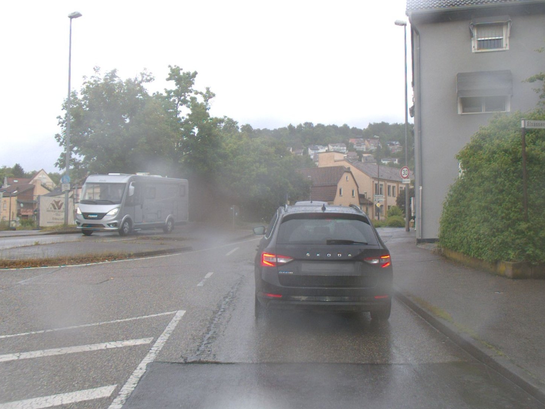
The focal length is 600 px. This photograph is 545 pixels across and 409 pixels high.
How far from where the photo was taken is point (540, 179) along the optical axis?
38.4 feet

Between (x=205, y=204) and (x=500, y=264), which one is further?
(x=205, y=204)

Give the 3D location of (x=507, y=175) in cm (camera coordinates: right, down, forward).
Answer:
(469, -55, 1198)

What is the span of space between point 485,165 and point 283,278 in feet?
25.5

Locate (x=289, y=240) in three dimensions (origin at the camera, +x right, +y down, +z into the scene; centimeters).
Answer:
(19, 38, 676)

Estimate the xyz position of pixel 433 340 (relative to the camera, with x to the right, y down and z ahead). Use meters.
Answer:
(1.80, 1.45, 6.72)

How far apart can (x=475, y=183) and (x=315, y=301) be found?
834 cm

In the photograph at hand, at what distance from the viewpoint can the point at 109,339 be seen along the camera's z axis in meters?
6.69

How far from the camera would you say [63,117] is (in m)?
32.0

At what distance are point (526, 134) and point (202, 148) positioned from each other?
3115 centimetres

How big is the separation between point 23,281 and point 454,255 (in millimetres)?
9780

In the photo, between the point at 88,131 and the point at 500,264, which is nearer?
the point at 500,264

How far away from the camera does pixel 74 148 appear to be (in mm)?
31328

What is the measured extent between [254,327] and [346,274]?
131cm

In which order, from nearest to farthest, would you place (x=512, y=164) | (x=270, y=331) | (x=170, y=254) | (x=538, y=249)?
1. (x=270, y=331)
2. (x=538, y=249)
3. (x=512, y=164)
4. (x=170, y=254)

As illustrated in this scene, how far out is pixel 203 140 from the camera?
144 ft

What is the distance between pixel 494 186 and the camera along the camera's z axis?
1206 centimetres

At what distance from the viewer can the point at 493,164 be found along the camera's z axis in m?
12.2

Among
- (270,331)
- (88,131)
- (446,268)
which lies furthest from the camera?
(88,131)

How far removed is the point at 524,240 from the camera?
11254 millimetres

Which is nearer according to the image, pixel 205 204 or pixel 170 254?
pixel 170 254

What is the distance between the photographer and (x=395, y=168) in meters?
30.0

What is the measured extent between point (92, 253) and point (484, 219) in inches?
353
